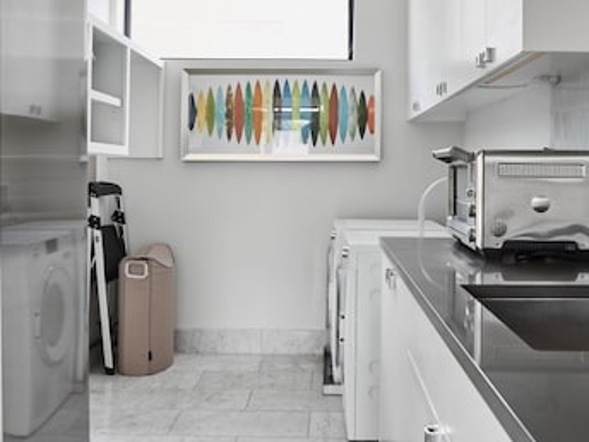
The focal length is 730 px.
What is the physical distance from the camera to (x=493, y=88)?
8.77ft

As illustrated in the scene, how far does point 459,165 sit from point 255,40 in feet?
7.62

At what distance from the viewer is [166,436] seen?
3219 millimetres

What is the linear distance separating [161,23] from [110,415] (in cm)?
243

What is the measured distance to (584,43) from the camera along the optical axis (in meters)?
1.69

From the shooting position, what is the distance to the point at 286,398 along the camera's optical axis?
3.73m

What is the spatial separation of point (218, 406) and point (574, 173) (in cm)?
221

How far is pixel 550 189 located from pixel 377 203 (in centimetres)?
245

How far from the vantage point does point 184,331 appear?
15.0 ft

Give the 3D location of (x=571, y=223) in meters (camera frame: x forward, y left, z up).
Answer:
(2.05, -0.79, -0.01)

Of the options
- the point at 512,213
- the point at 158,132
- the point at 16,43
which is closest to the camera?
the point at 16,43

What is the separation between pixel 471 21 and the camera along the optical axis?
90.5 inches

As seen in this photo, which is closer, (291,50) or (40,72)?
(40,72)

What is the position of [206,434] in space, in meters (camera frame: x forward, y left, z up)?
(3.24, 0.38, -0.93)

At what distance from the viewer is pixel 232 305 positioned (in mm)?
4575

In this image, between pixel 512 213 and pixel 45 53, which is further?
pixel 512 213

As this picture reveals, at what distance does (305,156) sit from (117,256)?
126 centimetres

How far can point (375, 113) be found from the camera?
14.6 ft

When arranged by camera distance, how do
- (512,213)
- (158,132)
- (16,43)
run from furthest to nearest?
(158,132)
(512,213)
(16,43)

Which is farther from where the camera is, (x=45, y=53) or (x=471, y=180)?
(x=471, y=180)

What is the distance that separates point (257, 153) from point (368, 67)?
873 millimetres

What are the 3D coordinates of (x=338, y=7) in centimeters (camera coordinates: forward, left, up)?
(455, -28, 136)

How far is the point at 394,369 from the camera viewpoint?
2256 mm
